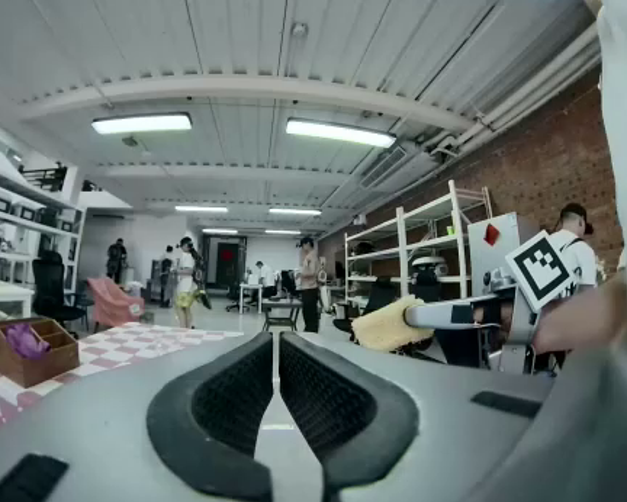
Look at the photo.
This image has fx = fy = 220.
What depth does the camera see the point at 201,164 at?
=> 3271 millimetres
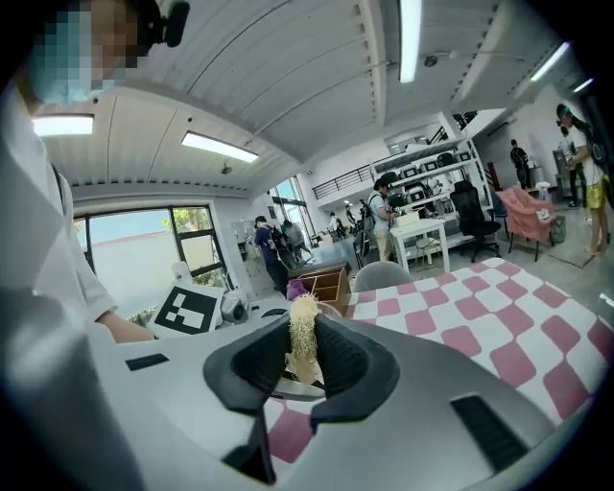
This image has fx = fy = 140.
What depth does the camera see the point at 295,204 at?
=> 5347 millimetres
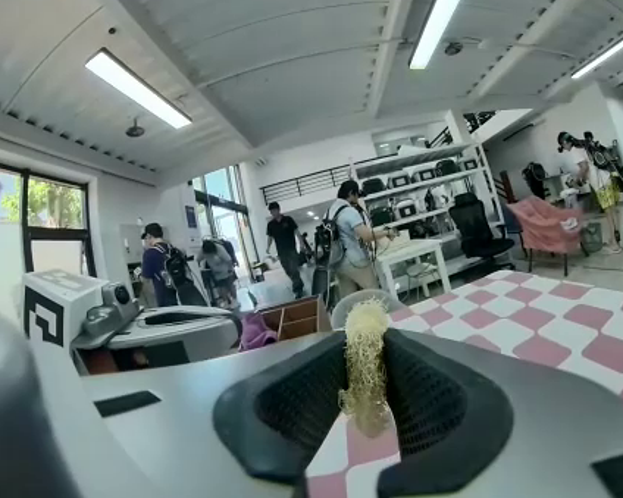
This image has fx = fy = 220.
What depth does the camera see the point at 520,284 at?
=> 412 millimetres
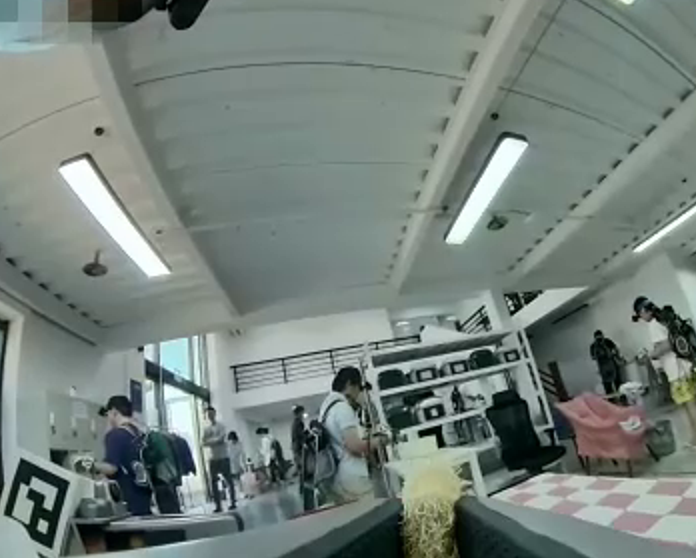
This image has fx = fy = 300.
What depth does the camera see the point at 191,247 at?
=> 2473 millimetres
